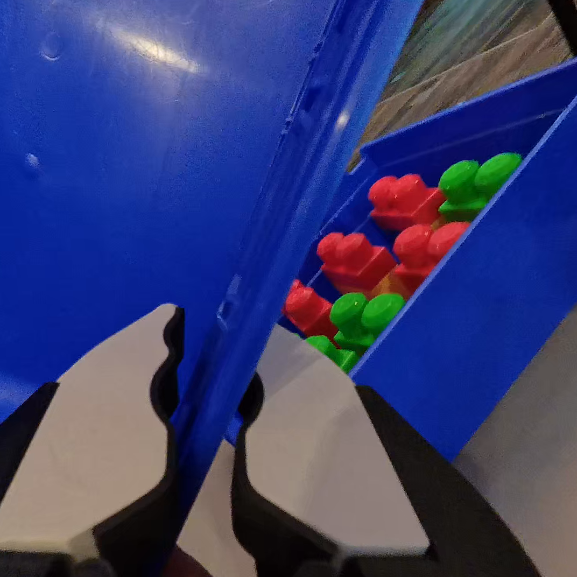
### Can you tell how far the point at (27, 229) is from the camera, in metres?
0.171 metres

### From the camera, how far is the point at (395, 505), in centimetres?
7.1 centimetres

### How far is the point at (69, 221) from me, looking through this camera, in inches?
6.7 inches

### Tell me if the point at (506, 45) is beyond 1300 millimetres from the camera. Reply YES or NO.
YES

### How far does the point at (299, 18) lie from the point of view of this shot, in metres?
0.159 metres

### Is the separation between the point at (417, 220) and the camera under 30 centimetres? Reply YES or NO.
NO

